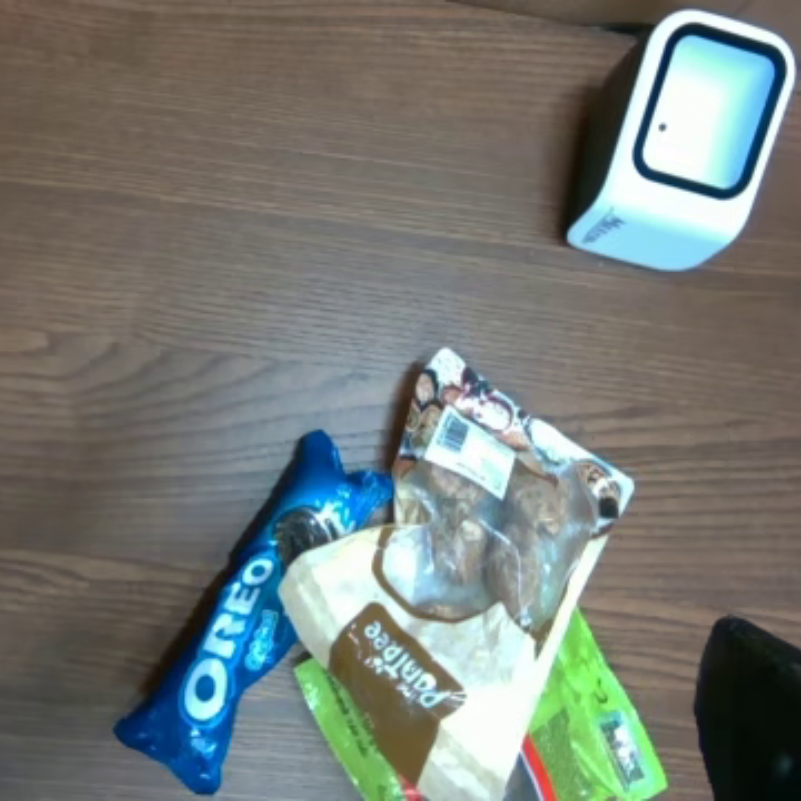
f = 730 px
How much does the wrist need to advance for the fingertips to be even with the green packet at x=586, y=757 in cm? 20.3 cm
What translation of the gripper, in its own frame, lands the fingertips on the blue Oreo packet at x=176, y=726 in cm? Left 6.4 cm; down 23.1 cm; forward 18.1 cm
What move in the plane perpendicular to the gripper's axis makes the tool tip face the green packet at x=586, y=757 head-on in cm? Right 15.7 cm; down 28.2 cm
